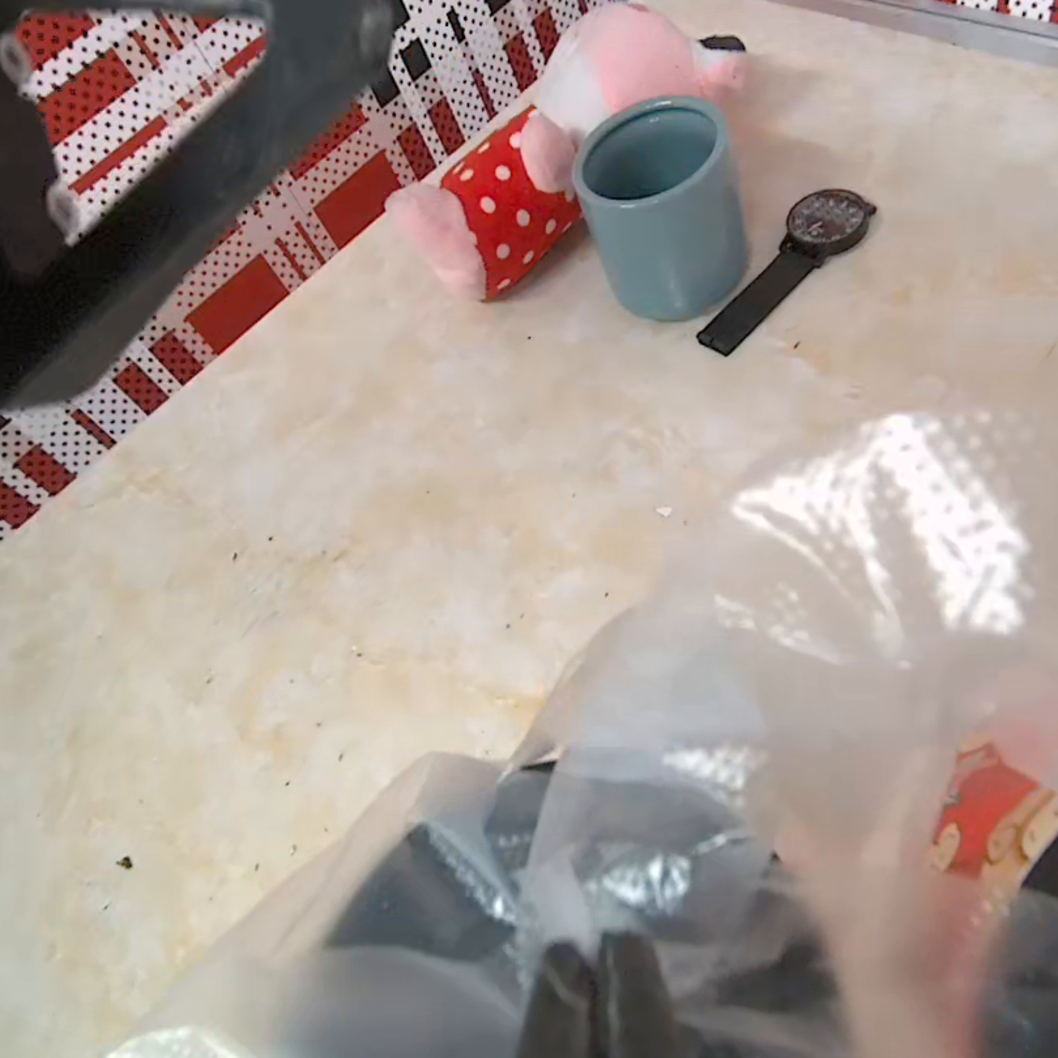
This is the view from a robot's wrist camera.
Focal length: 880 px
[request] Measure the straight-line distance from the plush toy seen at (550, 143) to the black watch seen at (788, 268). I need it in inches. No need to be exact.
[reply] 5 inches
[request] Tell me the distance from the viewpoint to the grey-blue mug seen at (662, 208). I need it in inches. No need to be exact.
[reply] 16 inches
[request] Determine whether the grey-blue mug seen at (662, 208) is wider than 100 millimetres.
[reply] no
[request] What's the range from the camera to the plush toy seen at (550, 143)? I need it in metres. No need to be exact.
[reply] 0.44 metres
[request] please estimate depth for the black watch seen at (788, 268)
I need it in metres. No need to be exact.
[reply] 0.45 metres
